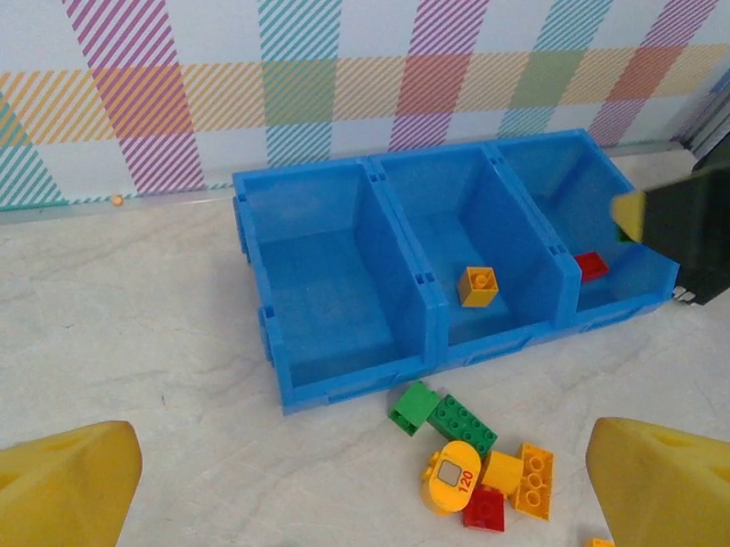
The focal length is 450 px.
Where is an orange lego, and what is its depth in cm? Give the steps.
Pixel: (530, 498)
Endpoints: (528, 513), (542, 449)
Size in pixels = √((542 − 528)² + (513 − 449)²) = 66 px
True size ≈ 6.1 cm
Depth = focal length × true size / size in pixels = 450 × 6.1 / 66 = 41.6 cm
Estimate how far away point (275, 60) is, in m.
0.502
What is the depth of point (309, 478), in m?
0.417
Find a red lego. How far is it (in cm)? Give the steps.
Pixel: (485, 507)
Endpoints: (464, 509), (503, 509)
Size in pixels = 503 − 464 = 39 px
True size ≈ 3.7 cm
Depth = focal length × true size / size in pixels = 450 × 3.7 / 39 = 42.7 cm
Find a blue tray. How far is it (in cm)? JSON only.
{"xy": [358, 245], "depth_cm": 56.1}
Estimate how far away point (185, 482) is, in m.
0.403
